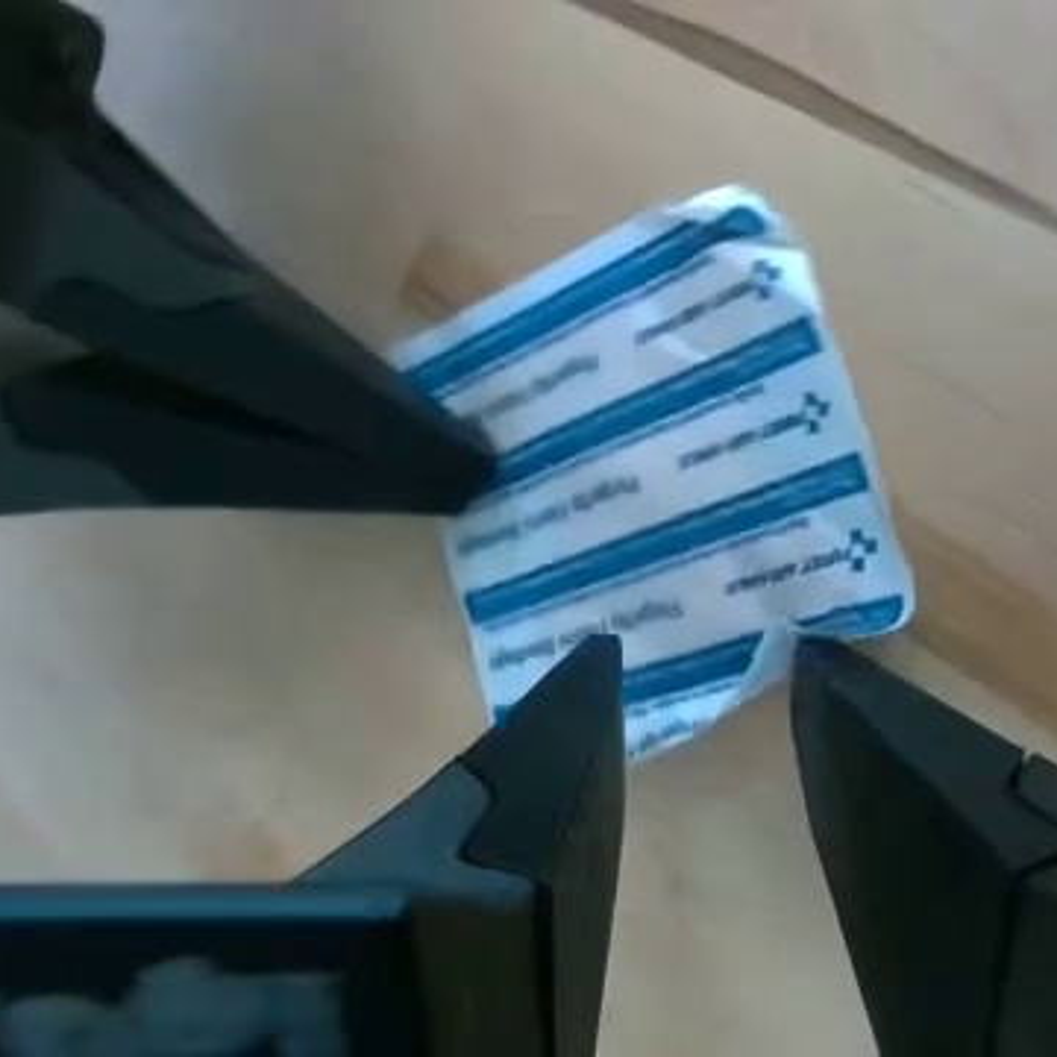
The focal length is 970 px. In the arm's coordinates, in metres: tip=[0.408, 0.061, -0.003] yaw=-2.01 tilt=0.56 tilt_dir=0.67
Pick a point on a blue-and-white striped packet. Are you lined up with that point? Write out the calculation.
Blue-and-white striped packet: pixel (647, 474)
Spot straight below the gripper: (750, 683)
Offset right in the image ~ -0.014 m
Offset up in the image ~ 0.023 m
Image right, in the arm's axes = (cos(yaw), sin(yaw)) = (cos(-2.01), sin(-2.01)) = (-0.425, -0.905)
Image up, in the arm's axes = (-sin(yaw), cos(yaw)) = (0.905, -0.425)
Move = offset right * image right + offset up * image up = -0.014 * (-0.425, -0.905) + 0.023 * (0.905, -0.425) = (0.027, 0.003) m
New position = tip + move = (0.408, 0.061) + (0.027, 0.003) = (0.435, 0.064) m
Distance to move = sqrt(0.027**2 + 0.003**2) = 0.027 m
Lined up (within 0.02 m)? 0.027 >= 0.02, so no
